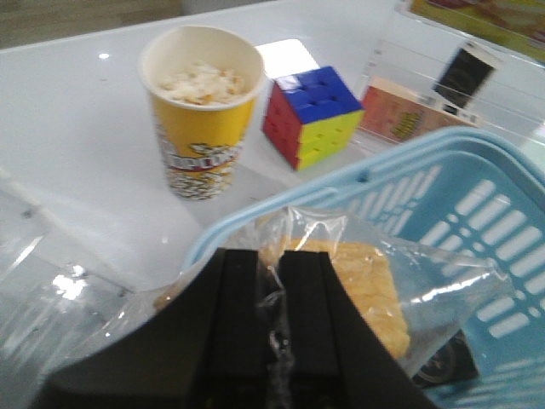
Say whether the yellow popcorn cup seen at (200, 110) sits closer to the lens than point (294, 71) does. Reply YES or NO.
YES.
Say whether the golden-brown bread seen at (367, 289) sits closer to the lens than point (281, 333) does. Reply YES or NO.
NO.
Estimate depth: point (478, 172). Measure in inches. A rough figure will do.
Approx. 15 in.
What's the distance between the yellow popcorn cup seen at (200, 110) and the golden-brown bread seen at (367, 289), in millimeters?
Approx. 266 mm.
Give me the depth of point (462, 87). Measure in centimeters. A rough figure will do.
Approx. 54 cm.
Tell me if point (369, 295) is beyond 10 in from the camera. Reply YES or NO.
NO.
